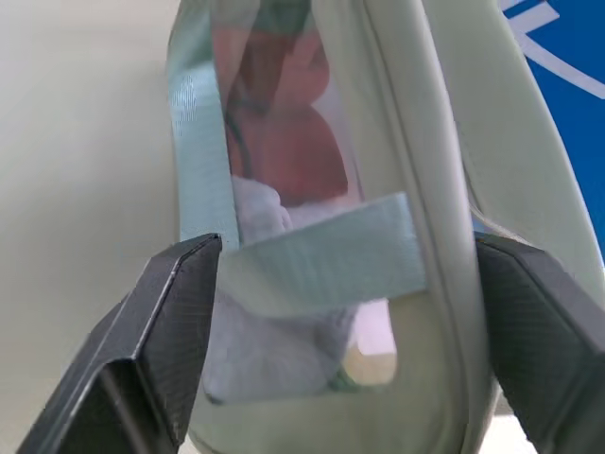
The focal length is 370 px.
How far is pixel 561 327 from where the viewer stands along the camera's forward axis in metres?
0.060

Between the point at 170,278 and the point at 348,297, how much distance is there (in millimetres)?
42

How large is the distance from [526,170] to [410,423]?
0.076m

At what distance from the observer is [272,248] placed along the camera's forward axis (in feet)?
0.338

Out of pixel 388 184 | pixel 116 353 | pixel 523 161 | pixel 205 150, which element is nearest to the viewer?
pixel 116 353

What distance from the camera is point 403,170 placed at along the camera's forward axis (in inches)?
3.13

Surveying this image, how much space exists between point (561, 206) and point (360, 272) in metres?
0.062

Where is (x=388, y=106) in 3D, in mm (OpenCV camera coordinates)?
(20, -26, 83)

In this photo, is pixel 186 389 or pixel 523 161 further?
pixel 523 161

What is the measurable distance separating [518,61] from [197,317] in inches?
4.35

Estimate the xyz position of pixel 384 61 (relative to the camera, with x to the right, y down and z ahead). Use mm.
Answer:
(19, -37, 83)

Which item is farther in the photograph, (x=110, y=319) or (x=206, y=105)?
(x=206, y=105)

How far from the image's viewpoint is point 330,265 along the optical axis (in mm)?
92

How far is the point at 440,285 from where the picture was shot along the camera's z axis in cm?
7.5

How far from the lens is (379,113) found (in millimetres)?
84

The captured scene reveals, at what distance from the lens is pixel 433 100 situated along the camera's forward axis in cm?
7.9

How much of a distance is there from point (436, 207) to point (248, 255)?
2.29 inches

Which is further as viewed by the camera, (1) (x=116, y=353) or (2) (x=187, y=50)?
(2) (x=187, y=50)

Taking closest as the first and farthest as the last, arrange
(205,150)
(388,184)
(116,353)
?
(116,353), (388,184), (205,150)

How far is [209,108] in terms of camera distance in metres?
0.165

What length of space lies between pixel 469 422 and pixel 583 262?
0.055 meters

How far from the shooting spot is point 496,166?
10.8 cm

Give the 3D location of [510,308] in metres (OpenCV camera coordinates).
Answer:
(0.041, 0.016, 0.072)
